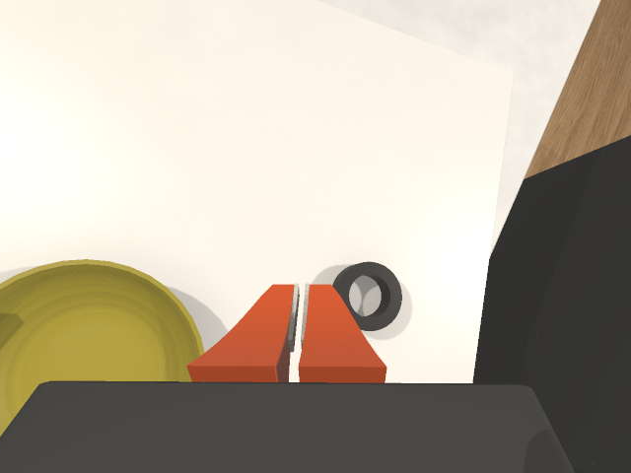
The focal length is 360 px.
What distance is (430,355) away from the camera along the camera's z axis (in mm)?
286

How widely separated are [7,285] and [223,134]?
0.548 feet

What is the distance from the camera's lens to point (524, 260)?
2.401 ft

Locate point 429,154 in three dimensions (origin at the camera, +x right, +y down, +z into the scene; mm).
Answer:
(100, -72, 314)

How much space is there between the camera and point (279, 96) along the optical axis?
11.66 inches

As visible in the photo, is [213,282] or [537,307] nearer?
[213,282]

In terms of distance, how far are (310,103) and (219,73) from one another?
0.08 meters

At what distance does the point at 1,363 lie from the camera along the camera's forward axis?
22.6 centimetres

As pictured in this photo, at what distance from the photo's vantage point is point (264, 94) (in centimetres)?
29.4

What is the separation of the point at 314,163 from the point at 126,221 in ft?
0.48

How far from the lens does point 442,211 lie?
308 millimetres

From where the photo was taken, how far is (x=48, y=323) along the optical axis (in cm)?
23.7

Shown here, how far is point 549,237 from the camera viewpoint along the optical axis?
2.291 ft

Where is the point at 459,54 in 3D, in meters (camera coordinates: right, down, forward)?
(0.136, -0.171, 0.336)

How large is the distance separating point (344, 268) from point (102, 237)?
0.18m

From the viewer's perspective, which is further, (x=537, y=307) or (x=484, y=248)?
(x=537, y=307)
